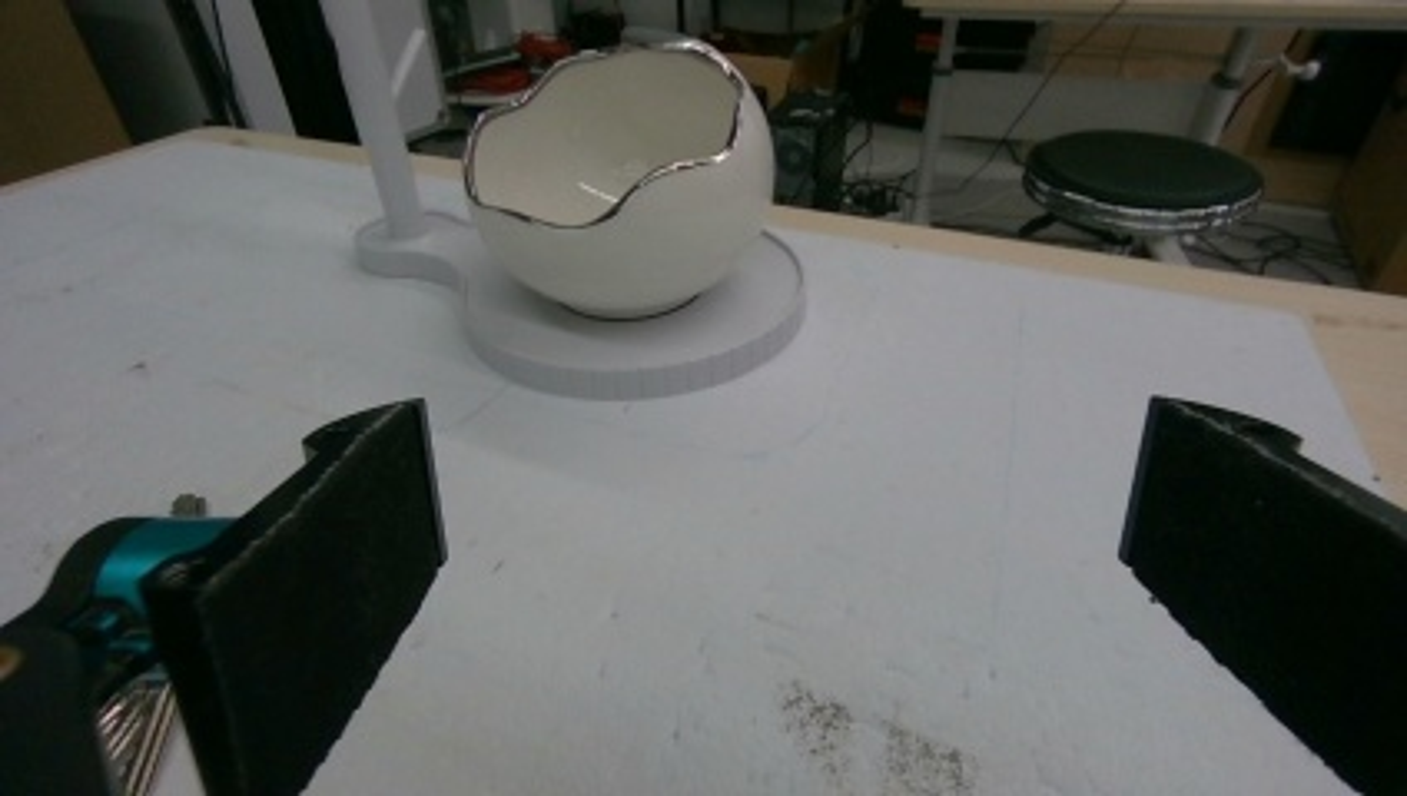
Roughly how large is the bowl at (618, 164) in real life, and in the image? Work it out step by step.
Real span: about 12.3 cm
Edge pixels: (472, 207), (771, 161)
Span in the image = sqrt((771 - 472)^2 + (207 - 161)^2) = 303 px
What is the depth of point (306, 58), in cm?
114.0
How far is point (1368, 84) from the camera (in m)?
1.84
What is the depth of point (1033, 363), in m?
0.32
